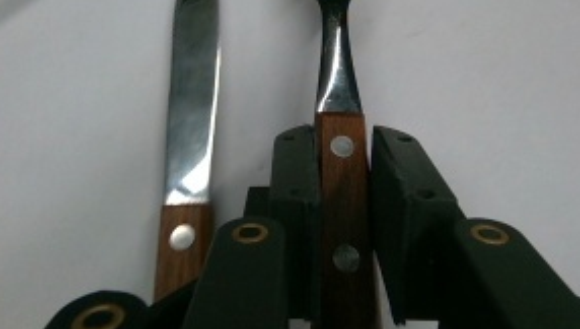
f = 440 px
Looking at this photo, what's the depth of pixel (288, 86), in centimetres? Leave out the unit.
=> 13.9
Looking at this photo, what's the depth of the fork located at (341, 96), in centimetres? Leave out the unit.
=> 10.7
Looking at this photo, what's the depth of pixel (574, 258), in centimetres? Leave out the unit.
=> 12.0
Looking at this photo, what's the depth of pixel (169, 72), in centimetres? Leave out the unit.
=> 14.1
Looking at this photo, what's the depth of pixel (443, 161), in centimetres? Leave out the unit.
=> 13.0
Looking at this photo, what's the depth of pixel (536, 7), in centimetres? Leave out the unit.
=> 15.2
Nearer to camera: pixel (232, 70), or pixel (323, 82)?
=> pixel (323, 82)
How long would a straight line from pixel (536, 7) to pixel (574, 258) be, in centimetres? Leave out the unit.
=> 8.9
